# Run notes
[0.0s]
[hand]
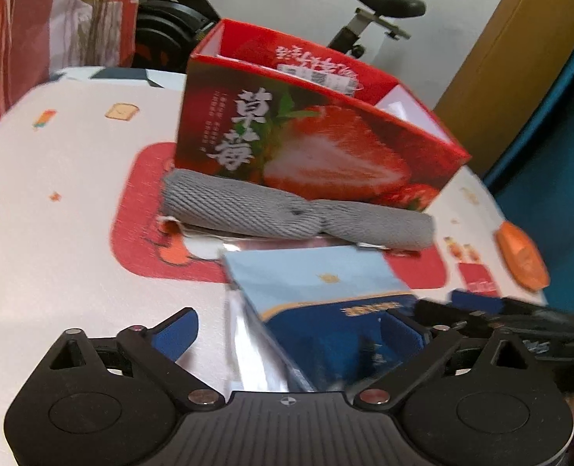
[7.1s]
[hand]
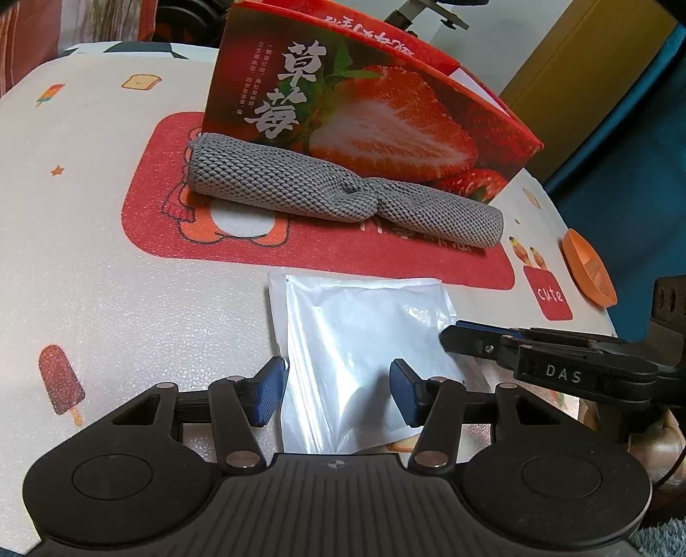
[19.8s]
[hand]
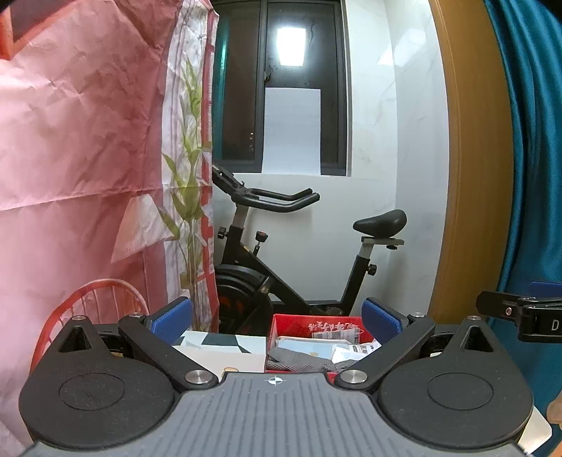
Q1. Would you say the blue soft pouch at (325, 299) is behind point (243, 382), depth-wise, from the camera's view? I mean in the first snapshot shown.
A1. Yes

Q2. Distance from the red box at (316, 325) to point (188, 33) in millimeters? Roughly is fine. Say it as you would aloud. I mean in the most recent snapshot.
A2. Nine hundred fifty-two millimetres

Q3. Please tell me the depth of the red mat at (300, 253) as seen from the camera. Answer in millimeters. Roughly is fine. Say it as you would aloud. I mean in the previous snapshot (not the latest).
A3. Two hundred eighteen millimetres

